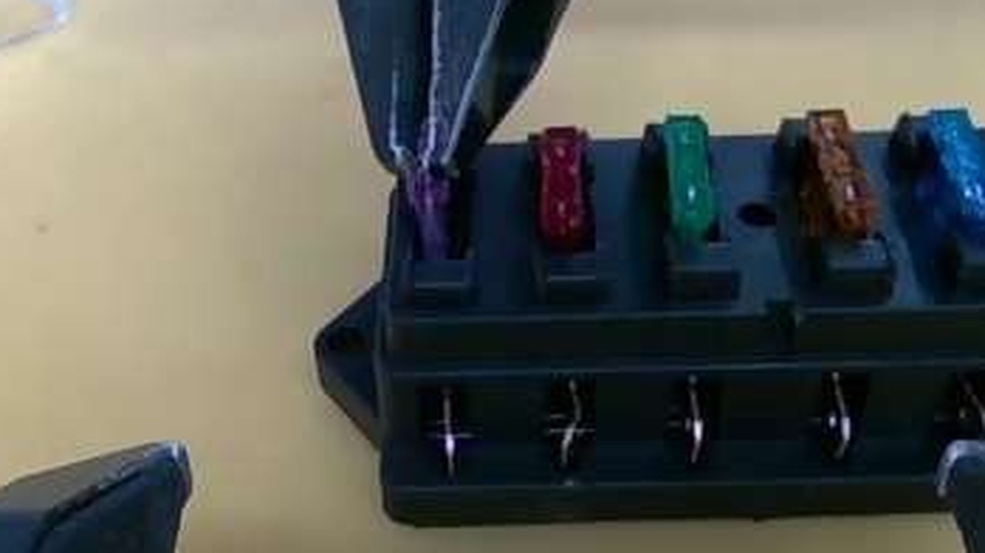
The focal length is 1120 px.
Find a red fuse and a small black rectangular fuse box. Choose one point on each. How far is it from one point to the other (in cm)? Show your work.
Red fuse: pixel (563, 142), depth ≈ 13.8 cm
Small black rectangular fuse box: pixel (675, 323), depth ≈ 12.7 cm
Offset in the image plane ≈ 2.6 cm
Depth offset = 13.8 − 12.7 = 1.1 cm
Distance = √(offset in the image plane² + depth offset²) = √(2.6² + 1.1²) = 2.8 cm
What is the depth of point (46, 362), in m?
0.17
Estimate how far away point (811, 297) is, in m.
0.13
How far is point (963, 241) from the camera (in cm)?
12.7
